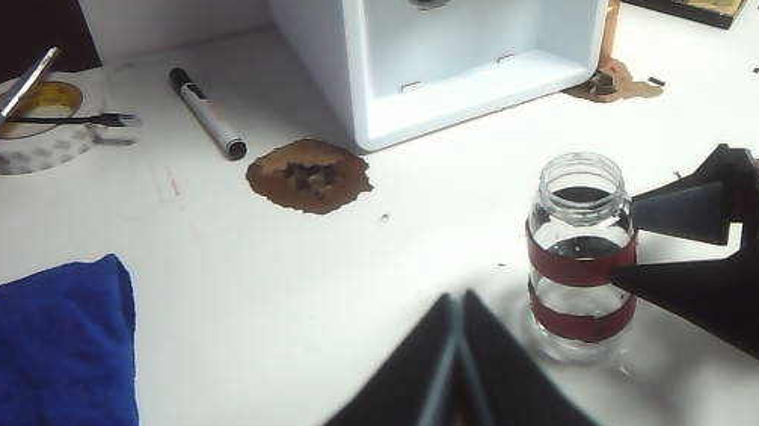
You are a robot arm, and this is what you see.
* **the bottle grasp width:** 6.0 centimetres
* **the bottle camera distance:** 37.6 centimetres
